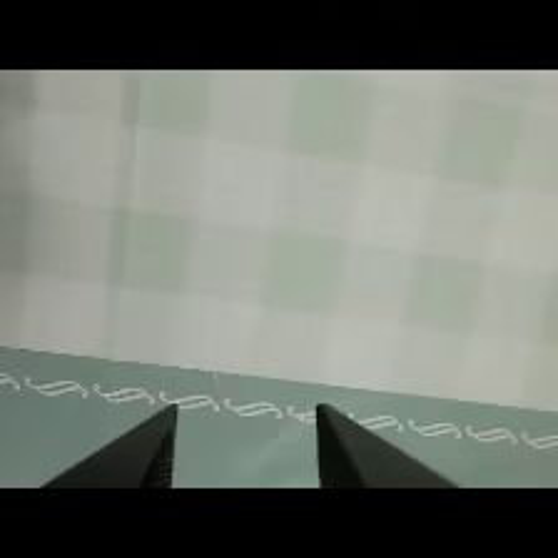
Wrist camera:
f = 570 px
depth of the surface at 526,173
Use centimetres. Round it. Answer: As far as I can tell, the surface at 526,173 is 32 centimetres from the camera.
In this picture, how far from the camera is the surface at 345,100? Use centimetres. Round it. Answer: The range from the camera to the surface at 345,100 is 30 centimetres.
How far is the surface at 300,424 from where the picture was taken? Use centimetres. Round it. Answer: The z-distance from the camera to the surface at 300,424 is 34 centimetres.
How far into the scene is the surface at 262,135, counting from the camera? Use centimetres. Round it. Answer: The photo places the surface at 262,135 at a depth of 30 centimetres.
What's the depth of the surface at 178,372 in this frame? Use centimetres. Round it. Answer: Along the camera's viewing axis, the surface at 178,372 is 32 centimetres out.
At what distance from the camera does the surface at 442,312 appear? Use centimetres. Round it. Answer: The distance between the lens and the surface at 442,312 is 33 centimetres.
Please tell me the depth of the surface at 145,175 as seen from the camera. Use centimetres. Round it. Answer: The surface at 145,175 appears at a camera distance of 30 centimetres.
